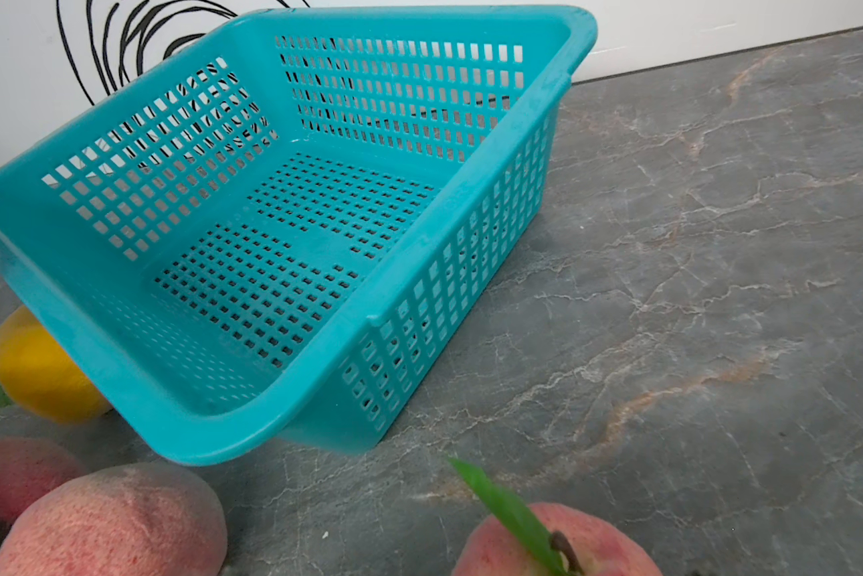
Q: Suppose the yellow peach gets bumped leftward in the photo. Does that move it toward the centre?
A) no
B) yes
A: A)
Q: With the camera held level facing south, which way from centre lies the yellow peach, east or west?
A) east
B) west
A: A)
